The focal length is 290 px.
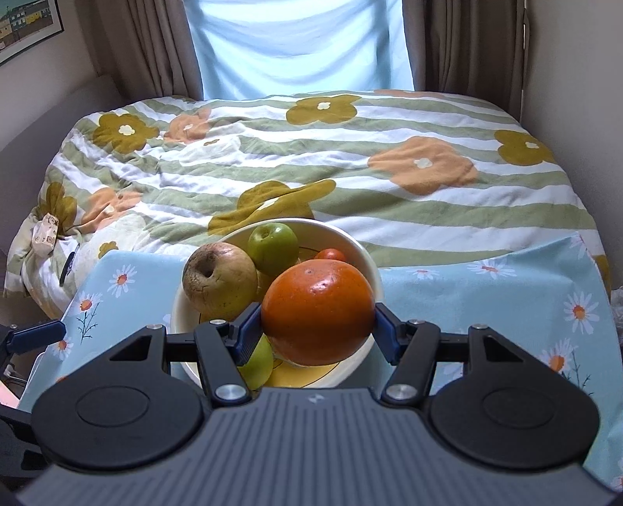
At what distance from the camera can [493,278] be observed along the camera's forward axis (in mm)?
268

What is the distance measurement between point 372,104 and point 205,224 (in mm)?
718

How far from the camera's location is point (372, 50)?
120.2 cm

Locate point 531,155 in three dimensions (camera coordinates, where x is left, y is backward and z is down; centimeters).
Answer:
(-64.9, -66.4, -24.9)

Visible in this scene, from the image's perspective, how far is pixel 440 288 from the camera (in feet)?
0.895

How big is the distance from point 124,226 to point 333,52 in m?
1.219

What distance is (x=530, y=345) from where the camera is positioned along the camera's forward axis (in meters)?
0.209

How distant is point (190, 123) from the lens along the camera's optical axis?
1119 millimetres

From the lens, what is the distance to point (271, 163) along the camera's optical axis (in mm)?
821

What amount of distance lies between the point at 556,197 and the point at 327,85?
1202 millimetres

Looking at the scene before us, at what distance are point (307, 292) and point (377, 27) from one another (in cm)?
147.1

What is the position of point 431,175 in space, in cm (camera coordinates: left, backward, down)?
(-28.8, -66.7, -15.8)

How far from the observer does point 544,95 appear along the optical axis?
0.777 metres

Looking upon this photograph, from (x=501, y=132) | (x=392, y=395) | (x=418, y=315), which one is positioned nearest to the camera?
(x=392, y=395)

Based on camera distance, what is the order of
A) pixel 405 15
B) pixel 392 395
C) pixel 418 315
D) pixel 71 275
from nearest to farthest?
pixel 392 395
pixel 418 315
pixel 71 275
pixel 405 15

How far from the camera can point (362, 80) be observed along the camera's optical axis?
131.2cm

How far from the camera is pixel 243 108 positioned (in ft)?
3.526

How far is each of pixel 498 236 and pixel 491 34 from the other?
1042 mm

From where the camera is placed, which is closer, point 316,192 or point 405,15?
point 316,192

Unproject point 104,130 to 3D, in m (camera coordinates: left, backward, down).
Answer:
(0.903, -0.941, -0.465)

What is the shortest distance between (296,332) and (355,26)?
147.8cm

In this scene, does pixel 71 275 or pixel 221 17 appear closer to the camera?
pixel 71 275

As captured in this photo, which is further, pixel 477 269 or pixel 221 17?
pixel 221 17
